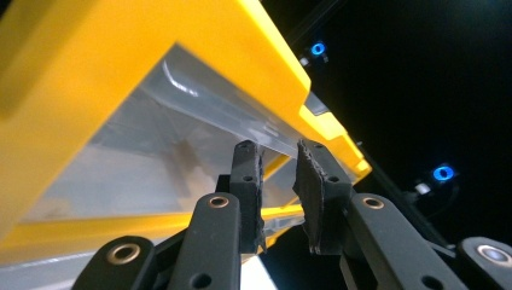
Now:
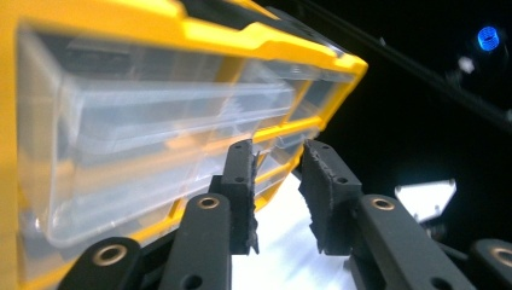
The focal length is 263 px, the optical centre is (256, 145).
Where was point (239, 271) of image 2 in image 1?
out of view
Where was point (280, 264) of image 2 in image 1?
out of view
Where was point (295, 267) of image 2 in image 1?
out of view
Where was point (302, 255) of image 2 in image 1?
out of view
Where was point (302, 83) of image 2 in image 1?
hidden
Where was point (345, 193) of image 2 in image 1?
on the gripper
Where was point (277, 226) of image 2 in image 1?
out of view
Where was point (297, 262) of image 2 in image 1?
out of view
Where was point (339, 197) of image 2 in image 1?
on the gripper
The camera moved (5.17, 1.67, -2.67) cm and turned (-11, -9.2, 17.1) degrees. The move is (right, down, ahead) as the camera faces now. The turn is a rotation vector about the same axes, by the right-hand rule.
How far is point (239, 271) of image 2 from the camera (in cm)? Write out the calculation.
Match in image 1: out of view, so can't triangulate
Estimated depth ~ 38.5 cm
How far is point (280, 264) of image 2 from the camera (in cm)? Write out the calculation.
Match in image 1: out of view, so can't triangulate
Estimated depth ~ 43.0 cm
